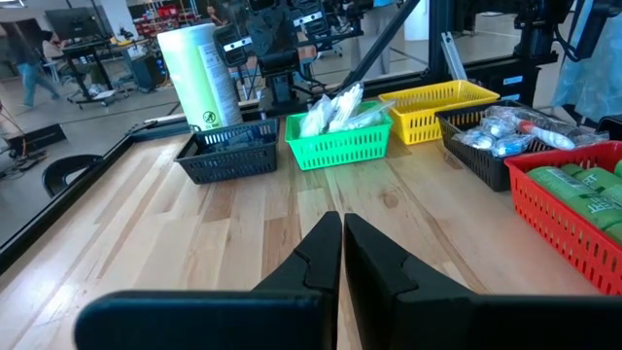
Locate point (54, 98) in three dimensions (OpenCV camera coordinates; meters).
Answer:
(-3.505, -1.073, 4.228)

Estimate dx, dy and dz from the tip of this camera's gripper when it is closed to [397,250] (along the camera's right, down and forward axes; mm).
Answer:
(10, -1, -33)

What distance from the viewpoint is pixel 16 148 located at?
3.59m

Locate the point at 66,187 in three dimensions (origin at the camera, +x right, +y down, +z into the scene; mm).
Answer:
(-418, 16, 529)

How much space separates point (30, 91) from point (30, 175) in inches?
61.82

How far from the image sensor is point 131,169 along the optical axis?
60.0cm

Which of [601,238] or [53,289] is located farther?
[53,289]

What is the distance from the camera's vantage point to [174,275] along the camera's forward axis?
0.33 m

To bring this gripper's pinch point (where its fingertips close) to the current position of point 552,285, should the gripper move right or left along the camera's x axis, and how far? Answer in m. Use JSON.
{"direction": "right", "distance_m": 0.178}

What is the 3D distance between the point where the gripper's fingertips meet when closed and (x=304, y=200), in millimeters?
298

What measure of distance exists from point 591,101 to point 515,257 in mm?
2847

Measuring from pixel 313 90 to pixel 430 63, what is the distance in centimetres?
27.8

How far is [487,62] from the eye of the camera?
2.546ft

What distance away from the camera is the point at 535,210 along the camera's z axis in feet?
0.92

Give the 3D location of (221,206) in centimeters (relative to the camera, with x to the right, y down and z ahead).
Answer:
(-12.5, 3.9, 42.9)

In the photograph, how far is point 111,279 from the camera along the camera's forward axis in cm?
33.8

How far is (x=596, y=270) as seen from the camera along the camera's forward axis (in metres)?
0.23

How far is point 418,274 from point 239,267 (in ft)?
0.93

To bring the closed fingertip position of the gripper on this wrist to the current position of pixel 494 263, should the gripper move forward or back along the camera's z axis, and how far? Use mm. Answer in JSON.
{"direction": "forward", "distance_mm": 163}

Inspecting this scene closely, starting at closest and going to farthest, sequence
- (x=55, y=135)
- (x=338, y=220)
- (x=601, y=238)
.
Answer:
(x=338, y=220) < (x=601, y=238) < (x=55, y=135)

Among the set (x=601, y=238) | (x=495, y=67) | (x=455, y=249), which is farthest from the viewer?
(x=495, y=67)

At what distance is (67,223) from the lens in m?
0.46

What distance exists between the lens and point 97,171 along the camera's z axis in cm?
59.0

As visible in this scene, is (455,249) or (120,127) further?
(120,127)

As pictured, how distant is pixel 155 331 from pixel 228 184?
18.10 inches

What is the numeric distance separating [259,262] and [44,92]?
17.633 ft

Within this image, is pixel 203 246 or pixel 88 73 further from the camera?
pixel 88 73
